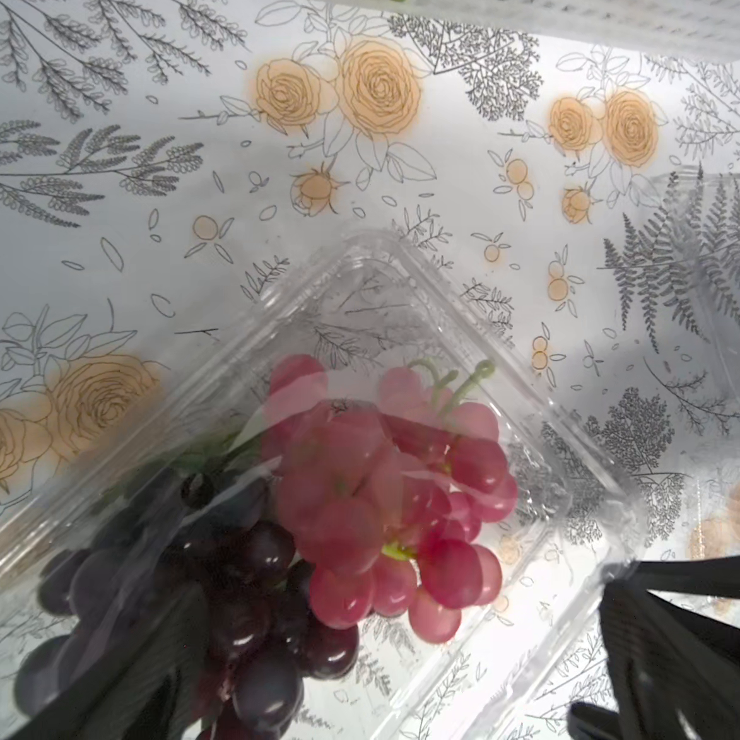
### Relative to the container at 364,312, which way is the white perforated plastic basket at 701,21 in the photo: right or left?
right

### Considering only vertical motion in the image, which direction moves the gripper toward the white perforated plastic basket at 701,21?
up

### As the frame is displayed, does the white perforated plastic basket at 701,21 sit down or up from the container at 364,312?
up

